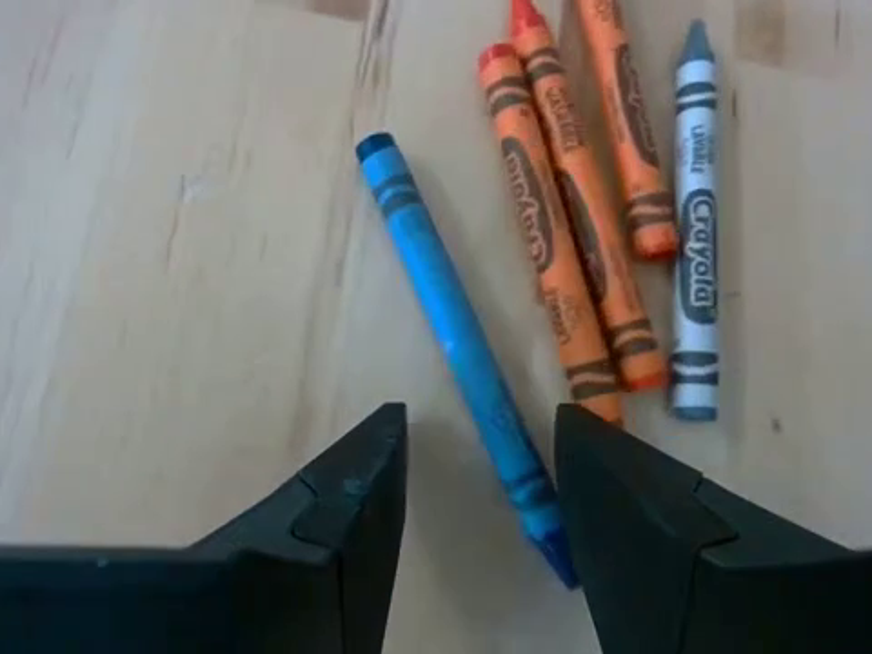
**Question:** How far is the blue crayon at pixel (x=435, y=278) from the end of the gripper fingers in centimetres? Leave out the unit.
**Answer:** 3.0

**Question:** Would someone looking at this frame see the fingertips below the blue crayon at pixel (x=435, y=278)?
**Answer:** yes

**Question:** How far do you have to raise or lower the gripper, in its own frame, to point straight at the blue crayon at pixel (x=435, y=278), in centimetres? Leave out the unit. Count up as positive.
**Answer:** 2.7

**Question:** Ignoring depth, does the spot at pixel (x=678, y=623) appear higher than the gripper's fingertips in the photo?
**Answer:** no

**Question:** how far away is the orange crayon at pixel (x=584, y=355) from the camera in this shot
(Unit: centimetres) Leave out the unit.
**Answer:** 11.1

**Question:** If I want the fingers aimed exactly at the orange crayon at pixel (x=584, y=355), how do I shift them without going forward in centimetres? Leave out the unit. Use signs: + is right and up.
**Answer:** 1.8, 1.3

